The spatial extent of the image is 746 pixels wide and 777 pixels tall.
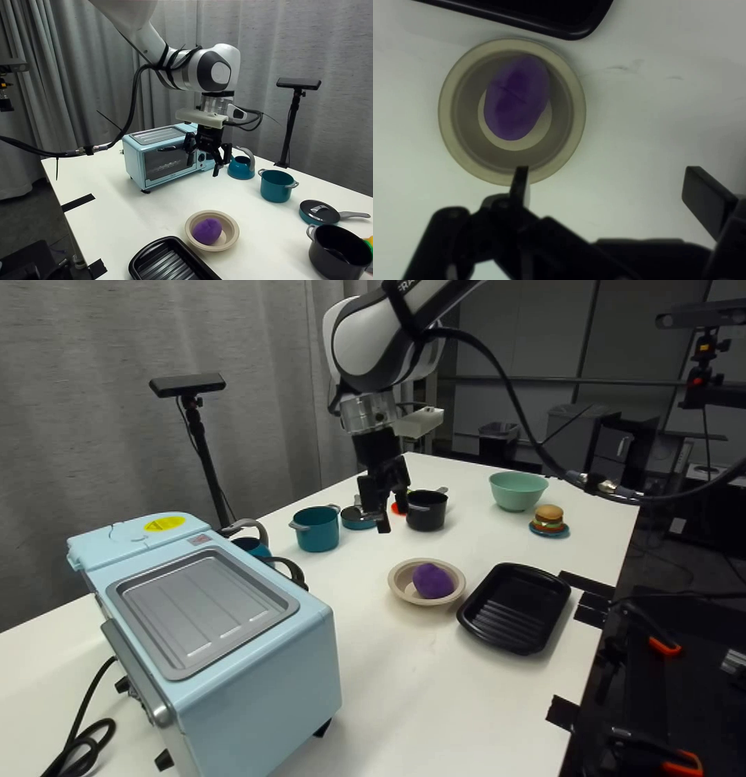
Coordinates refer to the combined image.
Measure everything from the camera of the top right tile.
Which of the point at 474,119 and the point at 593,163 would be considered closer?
the point at 474,119

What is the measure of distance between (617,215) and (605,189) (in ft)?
0.119

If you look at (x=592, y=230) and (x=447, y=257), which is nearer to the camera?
(x=447, y=257)

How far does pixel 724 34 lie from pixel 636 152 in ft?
0.587

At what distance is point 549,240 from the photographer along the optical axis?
0.089 metres

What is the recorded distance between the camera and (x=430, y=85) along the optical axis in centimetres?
33.0

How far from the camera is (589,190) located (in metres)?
0.358

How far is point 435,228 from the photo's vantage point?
0.099 meters

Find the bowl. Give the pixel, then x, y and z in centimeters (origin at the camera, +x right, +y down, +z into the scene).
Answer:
[576, 116], at (1.9, -2.6, 31.2)

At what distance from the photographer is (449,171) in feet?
1.113

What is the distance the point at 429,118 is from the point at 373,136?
0.069 m

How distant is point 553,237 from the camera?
0.295 ft

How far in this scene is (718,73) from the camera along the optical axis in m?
0.360

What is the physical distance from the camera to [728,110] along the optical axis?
365 mm

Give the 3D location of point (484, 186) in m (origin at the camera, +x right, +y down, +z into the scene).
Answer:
(-0.091, 0.057, 0.344)

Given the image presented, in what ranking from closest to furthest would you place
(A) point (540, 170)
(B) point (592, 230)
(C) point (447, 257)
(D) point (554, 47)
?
(C) point (447, 257)
(A) point (540, 170)
(D) point (554, 47)
(B) point (592, 230)

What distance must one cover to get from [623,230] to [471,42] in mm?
297

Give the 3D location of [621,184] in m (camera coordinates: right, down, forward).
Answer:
(0.078, 0.057, 0.362)
